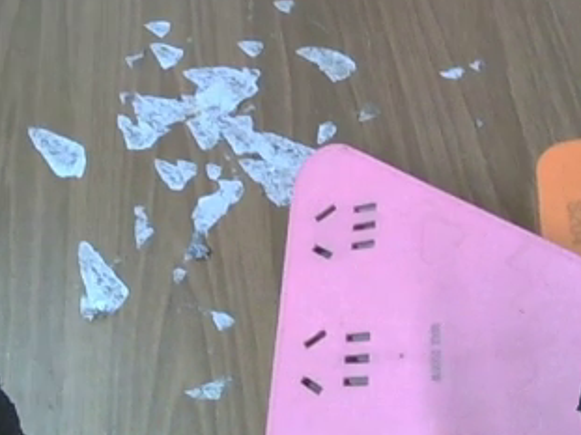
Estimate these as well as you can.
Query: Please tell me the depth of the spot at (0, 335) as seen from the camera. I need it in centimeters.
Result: 27.3 centimeters
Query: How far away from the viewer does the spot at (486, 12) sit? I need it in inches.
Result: 12.1 inches
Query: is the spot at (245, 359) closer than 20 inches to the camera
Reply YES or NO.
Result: YES
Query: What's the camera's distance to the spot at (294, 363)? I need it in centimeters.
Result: 22.1 centimeters
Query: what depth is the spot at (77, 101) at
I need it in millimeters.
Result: 318 millimeters
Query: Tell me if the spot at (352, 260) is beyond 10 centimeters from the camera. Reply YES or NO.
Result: YES
